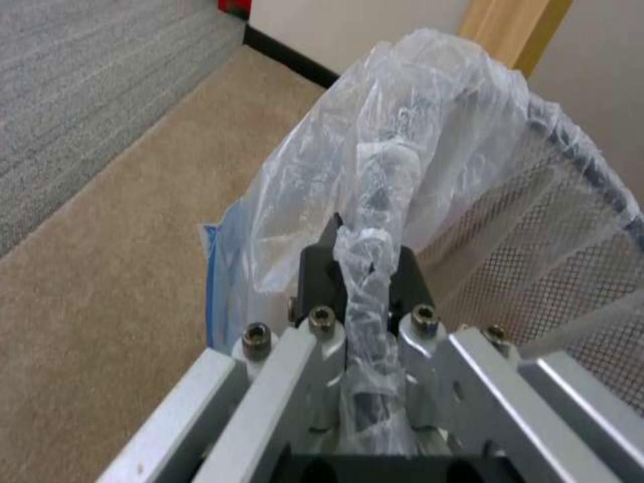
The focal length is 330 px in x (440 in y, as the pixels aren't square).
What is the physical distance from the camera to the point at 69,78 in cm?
68.8

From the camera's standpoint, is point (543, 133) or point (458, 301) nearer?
point (543, 133)

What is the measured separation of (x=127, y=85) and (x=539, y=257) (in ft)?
2.76

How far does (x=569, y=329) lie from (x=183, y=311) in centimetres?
44.8

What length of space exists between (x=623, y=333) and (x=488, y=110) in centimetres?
13.5

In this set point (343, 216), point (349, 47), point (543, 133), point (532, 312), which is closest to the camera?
point (343, 216)

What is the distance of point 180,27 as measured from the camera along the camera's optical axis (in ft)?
3.33

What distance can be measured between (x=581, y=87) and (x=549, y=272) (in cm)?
102.6

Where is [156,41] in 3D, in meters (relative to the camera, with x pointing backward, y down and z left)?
(-0.906, -0.420, 0.465)

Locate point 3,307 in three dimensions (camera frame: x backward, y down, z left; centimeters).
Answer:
(-39.7, 6.1, 39.4)

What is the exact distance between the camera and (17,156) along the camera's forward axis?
53.1 cm

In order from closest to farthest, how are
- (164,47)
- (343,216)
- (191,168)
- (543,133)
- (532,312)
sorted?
(343,216), (543,133), (532,312), (191,168), (164,47)

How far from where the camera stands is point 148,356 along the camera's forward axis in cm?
42.1

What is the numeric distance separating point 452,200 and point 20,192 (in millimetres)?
629

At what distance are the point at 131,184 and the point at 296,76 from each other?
662mm

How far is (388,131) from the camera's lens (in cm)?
12.5

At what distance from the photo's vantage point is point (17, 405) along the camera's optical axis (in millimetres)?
348

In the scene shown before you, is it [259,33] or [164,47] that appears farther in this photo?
[259,33]

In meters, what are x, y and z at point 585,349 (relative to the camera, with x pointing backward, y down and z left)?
(-0.197, 0.050, -0.160)

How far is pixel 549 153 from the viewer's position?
0.17 metres

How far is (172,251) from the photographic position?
52.5 centimetres

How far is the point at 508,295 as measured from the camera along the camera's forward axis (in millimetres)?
215
